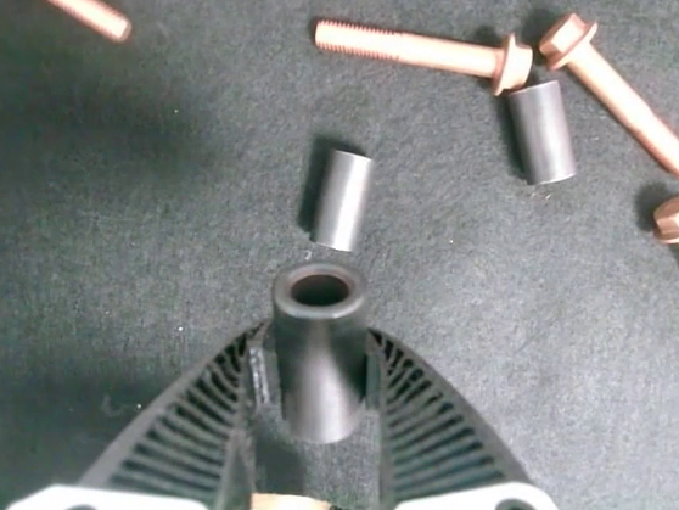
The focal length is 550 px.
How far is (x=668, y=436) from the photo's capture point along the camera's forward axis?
23.7cm

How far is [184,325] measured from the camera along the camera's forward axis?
0.712ft

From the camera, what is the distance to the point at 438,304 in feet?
0.732

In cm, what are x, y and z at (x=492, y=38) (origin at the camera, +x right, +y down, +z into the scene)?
(5.8, -8.2, 21.0)

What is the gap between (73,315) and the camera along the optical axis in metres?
0.214

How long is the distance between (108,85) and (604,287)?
208 mm

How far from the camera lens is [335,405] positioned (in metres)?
0.120

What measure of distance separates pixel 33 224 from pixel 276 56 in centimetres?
11.2

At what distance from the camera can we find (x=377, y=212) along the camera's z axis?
0.216m

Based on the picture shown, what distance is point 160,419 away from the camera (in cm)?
9.5

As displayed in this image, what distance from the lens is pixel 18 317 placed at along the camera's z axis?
21.3 centimetres

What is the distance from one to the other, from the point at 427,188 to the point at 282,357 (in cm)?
12.0

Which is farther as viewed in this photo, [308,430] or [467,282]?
[467,282]

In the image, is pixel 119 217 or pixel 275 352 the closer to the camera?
pixel 275 352

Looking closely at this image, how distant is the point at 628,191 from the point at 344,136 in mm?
115

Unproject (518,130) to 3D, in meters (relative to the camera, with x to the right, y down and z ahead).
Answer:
(0.067, -0.046, 0.207)

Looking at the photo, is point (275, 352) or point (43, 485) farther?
point (43, 485)

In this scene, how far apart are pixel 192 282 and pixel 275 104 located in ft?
0.249

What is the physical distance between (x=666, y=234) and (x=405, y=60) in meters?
0.124

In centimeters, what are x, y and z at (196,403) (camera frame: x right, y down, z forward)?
(-2.6, 2.7, 10.0)

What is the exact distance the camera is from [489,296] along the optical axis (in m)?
0.224
